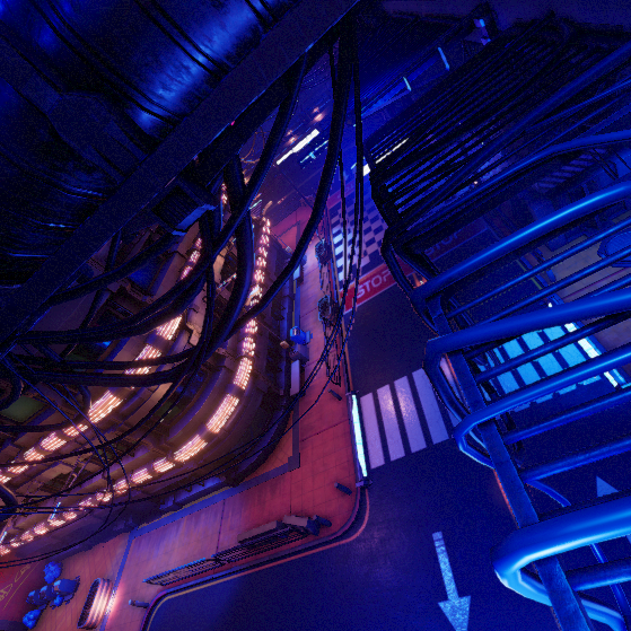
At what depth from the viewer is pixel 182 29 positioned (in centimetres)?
216

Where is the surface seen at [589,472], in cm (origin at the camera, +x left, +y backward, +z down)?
(-868, -1149, 492)

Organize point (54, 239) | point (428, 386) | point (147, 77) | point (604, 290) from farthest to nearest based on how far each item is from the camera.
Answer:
point (428, 386) → point (54, 239) → point (147, 77) → point (604, 290)

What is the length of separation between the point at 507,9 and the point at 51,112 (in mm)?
4968

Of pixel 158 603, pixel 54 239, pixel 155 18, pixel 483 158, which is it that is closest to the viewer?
pixel 155 18

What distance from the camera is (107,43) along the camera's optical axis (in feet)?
7.04

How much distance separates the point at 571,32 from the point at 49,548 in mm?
40137

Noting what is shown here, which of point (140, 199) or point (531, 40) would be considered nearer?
point (140, 199)

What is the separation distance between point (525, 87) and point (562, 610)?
11.9 feet

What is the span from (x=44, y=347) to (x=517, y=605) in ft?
45.5

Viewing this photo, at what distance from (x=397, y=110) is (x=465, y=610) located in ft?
54.9

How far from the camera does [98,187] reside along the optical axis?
299 cm

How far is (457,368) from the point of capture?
197 centimetres

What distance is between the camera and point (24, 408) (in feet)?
56.8

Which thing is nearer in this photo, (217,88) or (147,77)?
(217,88)

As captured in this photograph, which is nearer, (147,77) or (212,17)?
(212,17)

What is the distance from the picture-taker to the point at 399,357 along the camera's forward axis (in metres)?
19.2

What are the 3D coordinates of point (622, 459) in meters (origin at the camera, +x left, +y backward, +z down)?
(-9.45, -11.13, 4.41)

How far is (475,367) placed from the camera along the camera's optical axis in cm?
409

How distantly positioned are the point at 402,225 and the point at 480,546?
1341cm

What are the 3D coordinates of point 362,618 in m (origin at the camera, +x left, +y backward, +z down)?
(-1.72, -13.40, 10.73)

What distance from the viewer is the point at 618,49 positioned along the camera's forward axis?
2.46m

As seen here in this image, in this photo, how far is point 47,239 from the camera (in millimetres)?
3280
